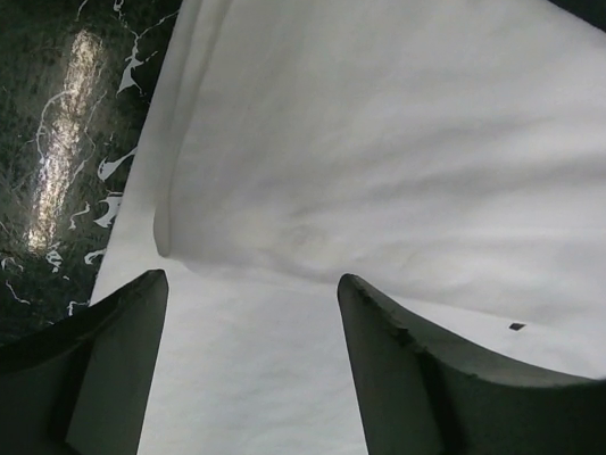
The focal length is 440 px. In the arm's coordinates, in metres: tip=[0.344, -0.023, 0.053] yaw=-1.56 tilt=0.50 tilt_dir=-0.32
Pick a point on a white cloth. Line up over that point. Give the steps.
White cloth: pixel (393, 118)
Going straight down, the gripper lands at: (235, 234)
Error right in the picture ≈ 0.065 m
Error up in the picture ≈ 0.047 m
Picture right, in the arm's axes = (cos(yaw), sin(yaw)) = (cos(-1.56), sin(-1.56)) = (0.011, -1.000)
Picture up, in the arm's axes = (-sin(yaw), cos(yaw)) = (1.000, 0.011)
Move = error right * picture right + error up * picture up = 0.065 * (0.011, -1.000) + 0.047 * (1.000, 0.011) = (0.048, -0.064) m
New position = tip + move = (0.344, -0.023) + (0.048, -0.064) = (0.392, -0.087) m
Distance to move = sqrt(0.048^2 + (-0.064)^2) = 0.080 m
Lined up before the move (within 0.02 m)? 0.080 >= 0.02, so no
